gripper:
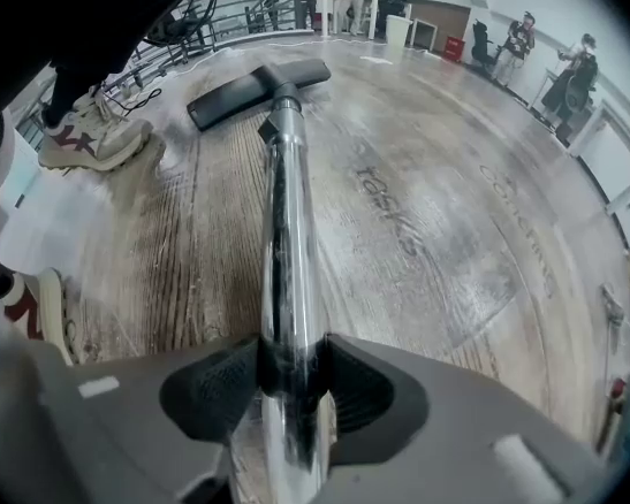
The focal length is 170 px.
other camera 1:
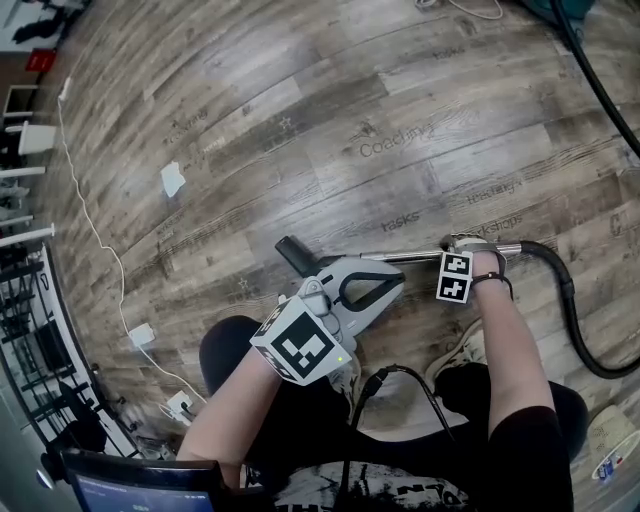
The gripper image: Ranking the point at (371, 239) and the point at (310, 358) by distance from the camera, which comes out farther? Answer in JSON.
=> {"value": "point at (371, 239)"}
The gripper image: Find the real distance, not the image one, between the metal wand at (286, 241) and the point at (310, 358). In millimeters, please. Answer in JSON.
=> {"value_mm": 67}
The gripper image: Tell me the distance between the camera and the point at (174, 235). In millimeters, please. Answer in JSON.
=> {"value_mm": 128}
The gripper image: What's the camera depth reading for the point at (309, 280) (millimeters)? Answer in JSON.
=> {"value_mm": 98}
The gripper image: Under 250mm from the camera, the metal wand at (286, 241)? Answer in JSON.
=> {"value": true}
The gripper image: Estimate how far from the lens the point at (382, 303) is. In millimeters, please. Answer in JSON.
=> {"value_mm": 112}
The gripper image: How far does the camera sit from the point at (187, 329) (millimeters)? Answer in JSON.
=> {"value_mm": 99}
